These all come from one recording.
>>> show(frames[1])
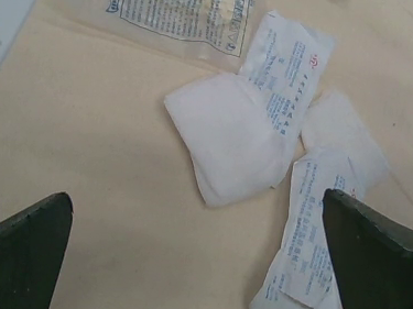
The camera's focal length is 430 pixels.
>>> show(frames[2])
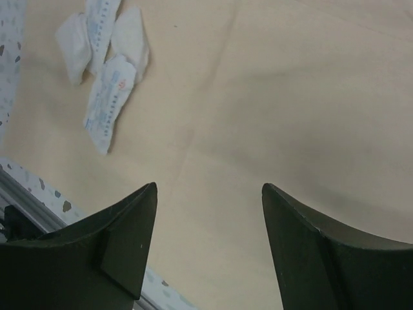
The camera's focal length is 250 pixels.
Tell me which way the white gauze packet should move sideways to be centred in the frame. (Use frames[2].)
right

